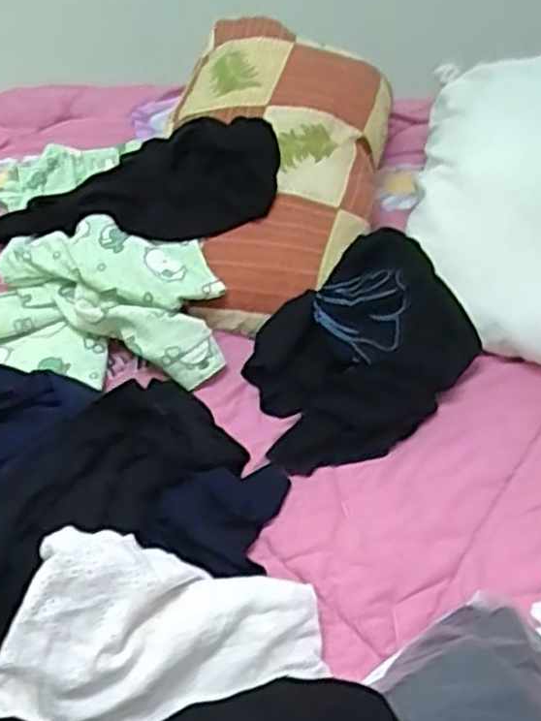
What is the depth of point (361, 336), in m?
0.856
